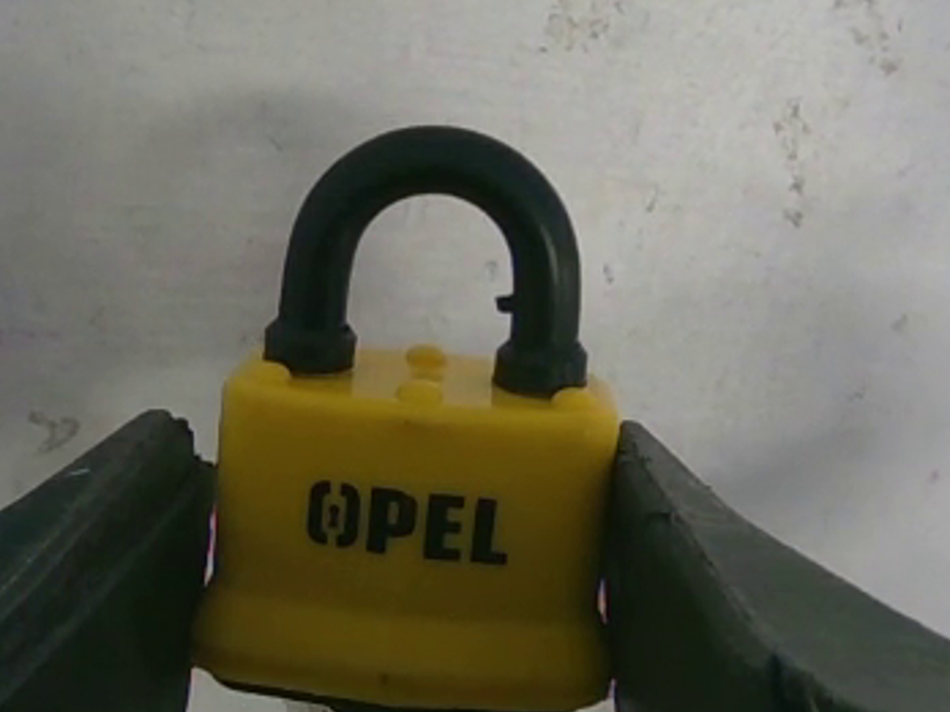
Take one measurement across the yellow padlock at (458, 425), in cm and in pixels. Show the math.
Actual size ≈ 4.2 cm
Opposite edges: (221, 417), (614, 431)
Size in the image = √((614 - 221)² + (431 - 417)²) = 393 px
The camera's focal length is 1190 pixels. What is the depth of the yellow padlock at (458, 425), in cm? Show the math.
Distance = focal length × actual size / size in the image = 1190 × 4.2 / 393 = 12.7 cm
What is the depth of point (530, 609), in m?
0.13
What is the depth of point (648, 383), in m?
0.25
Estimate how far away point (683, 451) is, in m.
0.27
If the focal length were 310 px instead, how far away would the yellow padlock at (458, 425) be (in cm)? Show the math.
Distance = focal length × actual size / size in the image = 310 × 4.2 / 393 = 3.3 cm
